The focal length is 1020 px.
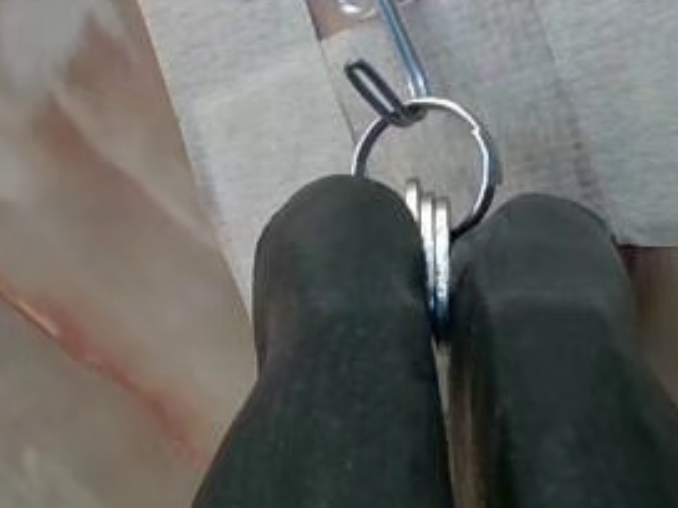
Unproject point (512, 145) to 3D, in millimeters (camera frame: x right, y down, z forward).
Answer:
(21, -13, 121)

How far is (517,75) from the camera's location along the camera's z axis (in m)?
0.12

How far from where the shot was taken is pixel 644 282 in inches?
4.60

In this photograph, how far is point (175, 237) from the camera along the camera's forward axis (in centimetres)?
17.2

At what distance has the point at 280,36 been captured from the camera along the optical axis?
0.454ft

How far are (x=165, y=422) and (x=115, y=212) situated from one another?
4.3 cm

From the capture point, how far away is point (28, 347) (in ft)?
0.73

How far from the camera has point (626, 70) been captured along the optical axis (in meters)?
0.11

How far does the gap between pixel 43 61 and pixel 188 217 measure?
40 millimetres

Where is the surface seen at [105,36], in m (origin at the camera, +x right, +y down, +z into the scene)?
(-0.038, -0.036, 0.163)

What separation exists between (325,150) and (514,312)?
0.06m

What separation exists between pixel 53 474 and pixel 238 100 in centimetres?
12.7

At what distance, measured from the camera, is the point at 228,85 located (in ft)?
0.49

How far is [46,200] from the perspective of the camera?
19.4cm

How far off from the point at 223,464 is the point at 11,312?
164 mm

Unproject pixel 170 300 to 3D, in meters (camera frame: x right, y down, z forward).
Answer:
(-0.030, 0.008, 0.180)

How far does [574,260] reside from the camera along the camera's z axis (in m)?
0.10
